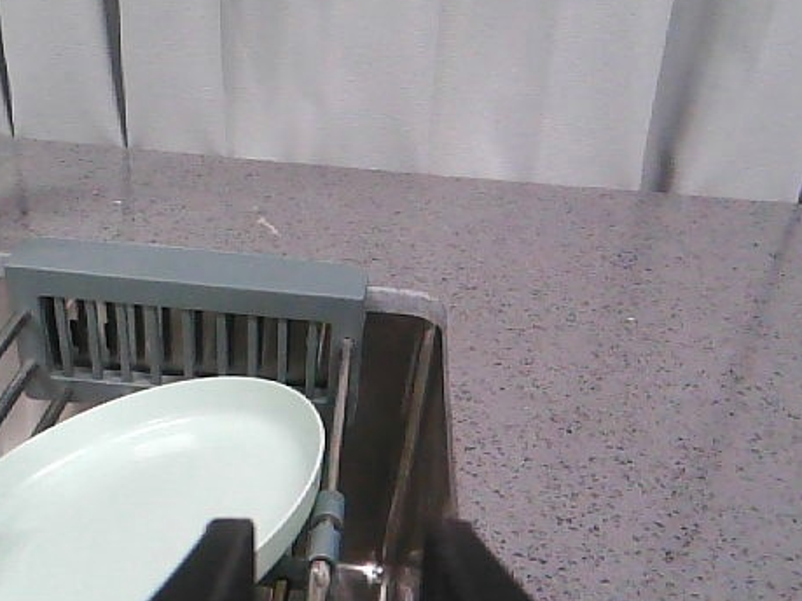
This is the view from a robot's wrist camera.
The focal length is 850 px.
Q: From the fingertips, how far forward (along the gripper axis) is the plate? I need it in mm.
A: 210
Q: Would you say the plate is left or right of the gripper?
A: left
